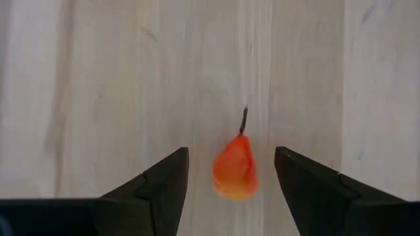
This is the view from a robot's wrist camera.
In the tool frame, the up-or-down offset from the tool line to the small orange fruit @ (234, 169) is 1.2 cm down.
